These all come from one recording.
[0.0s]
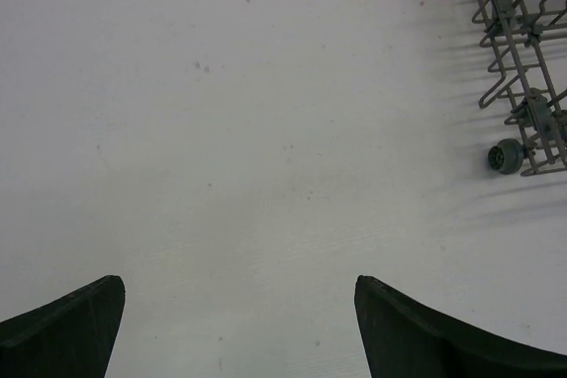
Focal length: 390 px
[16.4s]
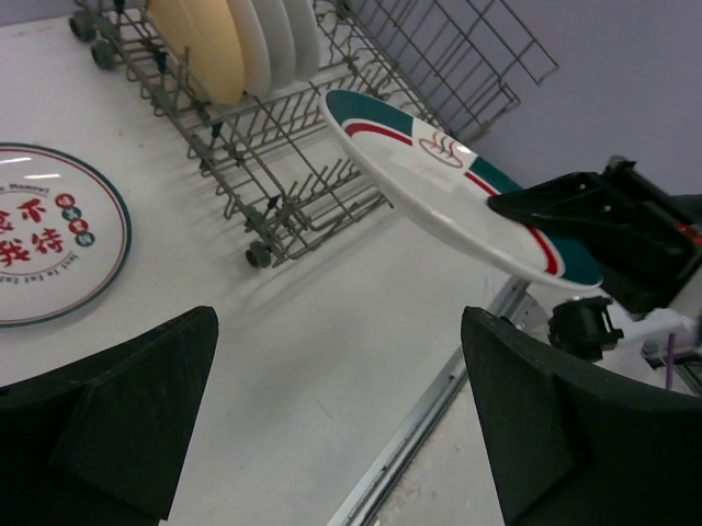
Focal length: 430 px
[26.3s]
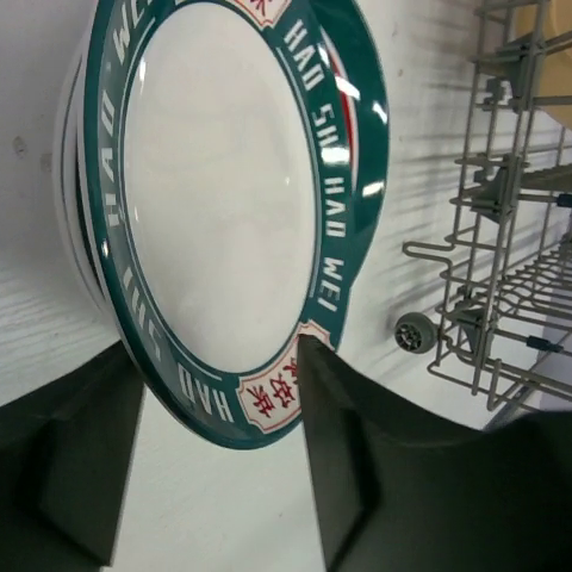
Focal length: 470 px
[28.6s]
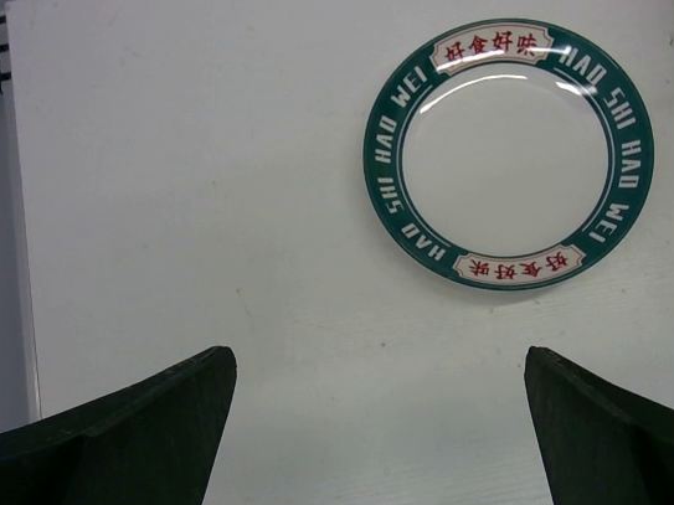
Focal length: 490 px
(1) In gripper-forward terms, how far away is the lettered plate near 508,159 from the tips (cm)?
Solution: 23.1 cm
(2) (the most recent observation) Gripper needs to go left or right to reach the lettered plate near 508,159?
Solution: right
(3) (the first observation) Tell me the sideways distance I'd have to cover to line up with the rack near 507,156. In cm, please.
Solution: right by 25.1 cm
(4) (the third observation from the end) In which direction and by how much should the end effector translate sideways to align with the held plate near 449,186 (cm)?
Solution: right by 7.7 cm
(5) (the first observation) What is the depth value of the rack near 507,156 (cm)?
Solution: 36.9 cm
